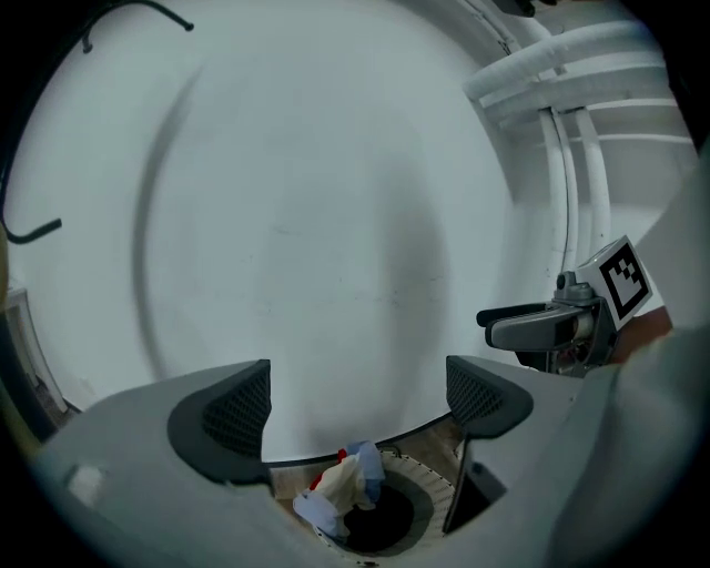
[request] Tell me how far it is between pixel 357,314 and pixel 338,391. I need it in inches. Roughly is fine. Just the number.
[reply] 12
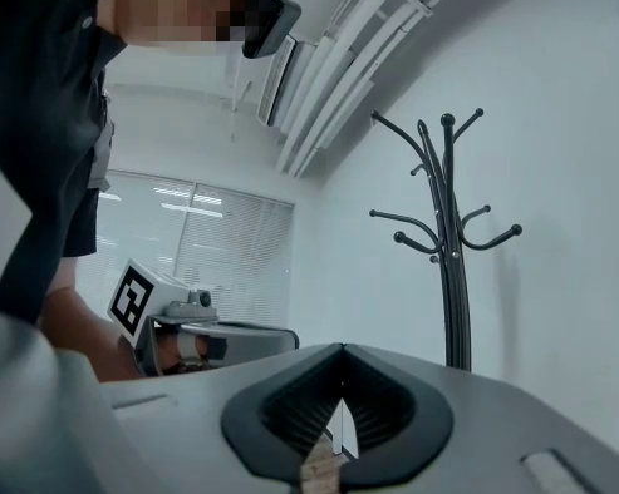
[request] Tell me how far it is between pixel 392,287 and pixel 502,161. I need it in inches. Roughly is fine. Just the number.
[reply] 31
